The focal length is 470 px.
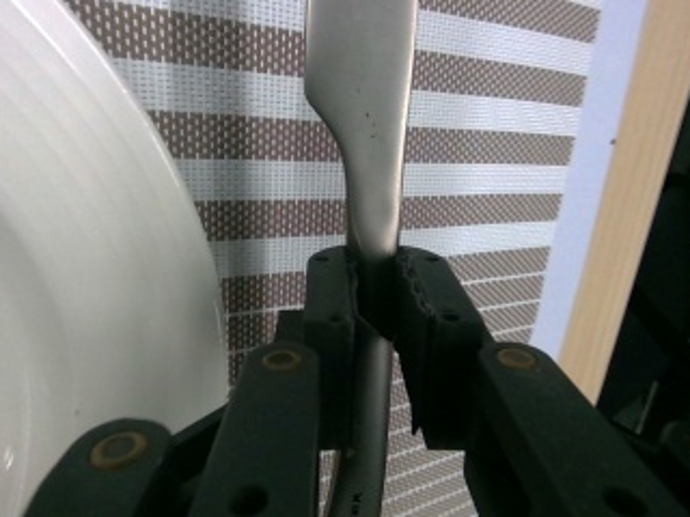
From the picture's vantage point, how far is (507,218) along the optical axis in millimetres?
182

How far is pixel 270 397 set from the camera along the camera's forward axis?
0.203ft

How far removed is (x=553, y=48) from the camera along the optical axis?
0.17m

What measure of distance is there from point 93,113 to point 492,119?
12.9 cm

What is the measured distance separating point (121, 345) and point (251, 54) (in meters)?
0.08

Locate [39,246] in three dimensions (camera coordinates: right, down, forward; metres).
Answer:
(-0.056, -0.002, 0.084)

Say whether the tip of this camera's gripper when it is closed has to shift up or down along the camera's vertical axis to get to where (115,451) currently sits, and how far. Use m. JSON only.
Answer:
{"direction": "down", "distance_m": 0.017}

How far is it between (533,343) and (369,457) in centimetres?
14.4

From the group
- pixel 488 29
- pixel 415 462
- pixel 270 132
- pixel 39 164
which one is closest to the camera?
pixel 39 164

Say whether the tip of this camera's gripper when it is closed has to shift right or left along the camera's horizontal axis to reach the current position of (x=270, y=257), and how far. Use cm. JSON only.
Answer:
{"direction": "left", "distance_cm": 2.8}

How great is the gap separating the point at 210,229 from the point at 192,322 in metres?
0.04

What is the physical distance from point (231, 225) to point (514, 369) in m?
0.09

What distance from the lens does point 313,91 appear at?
0.267ft

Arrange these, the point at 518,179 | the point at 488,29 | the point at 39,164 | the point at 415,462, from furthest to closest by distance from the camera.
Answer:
the point at 415,462 > the point at 518,179 > the point at 488,29 > the point at 39,164

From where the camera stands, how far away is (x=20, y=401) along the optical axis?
0.11m

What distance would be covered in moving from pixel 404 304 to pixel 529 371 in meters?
0.03

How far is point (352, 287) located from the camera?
0.293 feet

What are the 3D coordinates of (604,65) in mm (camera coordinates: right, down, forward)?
(101, -75, 183)

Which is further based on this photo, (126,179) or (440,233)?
(440,233)

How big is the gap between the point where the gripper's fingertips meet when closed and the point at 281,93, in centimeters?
5.6

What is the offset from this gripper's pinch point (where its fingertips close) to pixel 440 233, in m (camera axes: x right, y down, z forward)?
(0.028, -0.015, 0.055)

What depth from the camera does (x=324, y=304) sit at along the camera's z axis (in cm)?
8.1

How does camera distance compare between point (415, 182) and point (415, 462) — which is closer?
point (415, 182)

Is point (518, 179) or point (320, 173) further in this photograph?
point (518, 179)

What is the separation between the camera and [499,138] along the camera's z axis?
16.8 cm

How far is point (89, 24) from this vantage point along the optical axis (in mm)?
98

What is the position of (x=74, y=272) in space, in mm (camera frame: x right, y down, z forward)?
(-51, 3, 87)
